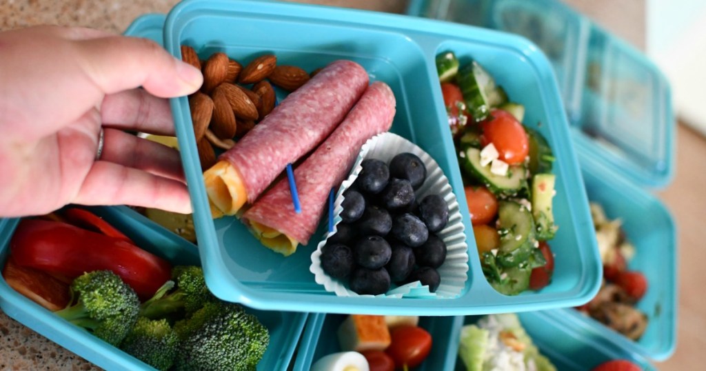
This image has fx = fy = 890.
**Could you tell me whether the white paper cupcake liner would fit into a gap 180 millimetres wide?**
yes

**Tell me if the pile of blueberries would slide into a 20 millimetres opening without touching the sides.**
no

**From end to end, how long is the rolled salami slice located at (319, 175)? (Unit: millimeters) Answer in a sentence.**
The true length of the rolled salami slice located at (319, 175), not its pixel size, is 106 millimetres.

